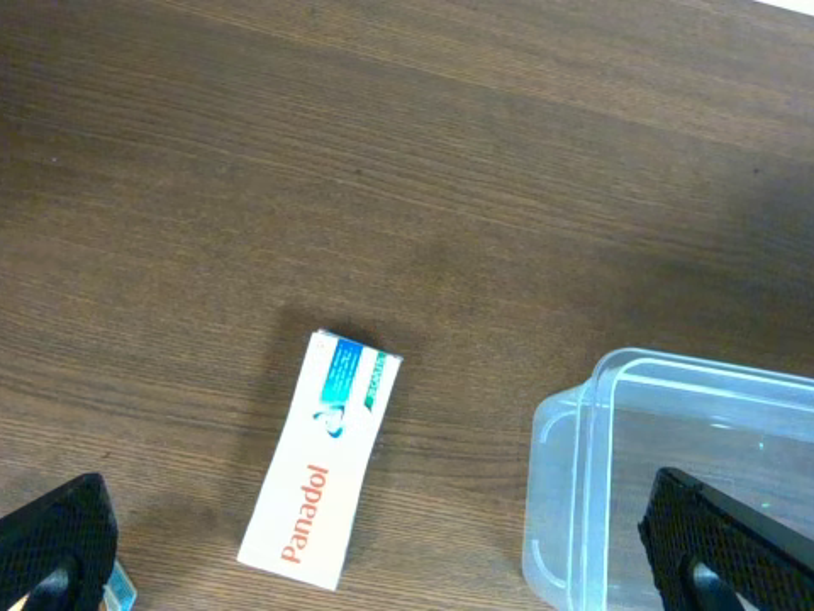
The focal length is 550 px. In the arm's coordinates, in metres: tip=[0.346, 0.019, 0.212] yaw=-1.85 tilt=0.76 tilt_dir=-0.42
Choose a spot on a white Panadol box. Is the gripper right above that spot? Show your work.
White Panadol box: pixel (321, 459)
Going straight down, the gripper lands at: (333, 483)
Offset right in the picture ≈ -0.006 m
Offset up in the picture ≈ 0.012 m
Picture right, in the arm's axes = (cos(yaw), sin(yaw)) = (cos(-1.85), sin(-1.85)) = (-0.276, -0.961)
Picture up, in the arm's axes = (-sin(yaw), cos(yaw)) = (0.961, -0.276)
Move = offset right × picture right + offset up × picture up = -0.006 × (-0.276, -0.961) + 0.012 × (0.961, -0.276) = (0.013, 0.002) m
Goal = tip + move = (0.346, 0.019) + (0.013, 0.002) = (0.359, 0.021) m
Length of the move = √(0.013² + 0.002²) = 0.013 m
Lined up (within 0.02 m)? 0.013 < 0.02, so yes
